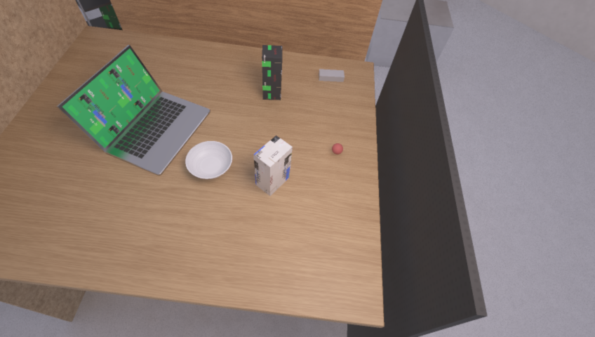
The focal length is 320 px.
the block seen at (331,75) distance from viewpoint: 1.35 metres
3D dist the box seen at (272,165) to the block seen at (331,75): 0.61 metres
camera-to-point (231,131) distance: 1.18 metres
the box seen at (272,165) distance from lens: 0.91 metres
far object point (270,89) vs point (295,55): point (295,55)
distance camera to the laptop seen at (132,114): 1.15 metres
